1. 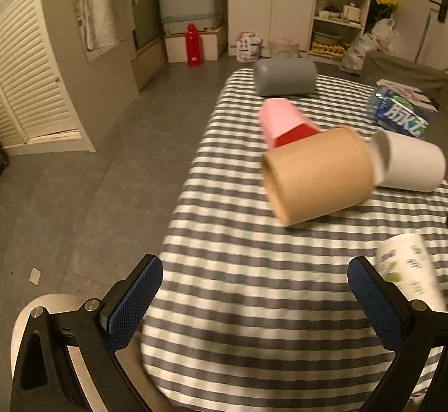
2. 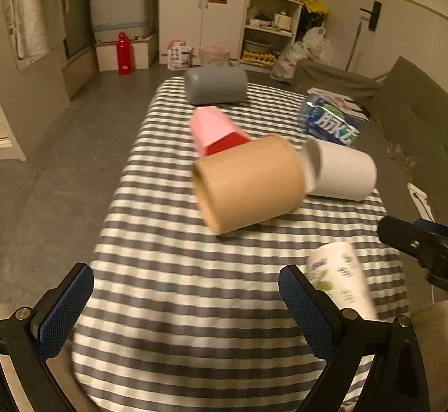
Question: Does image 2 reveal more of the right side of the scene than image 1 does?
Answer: yes

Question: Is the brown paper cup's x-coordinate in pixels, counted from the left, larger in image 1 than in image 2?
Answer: yes

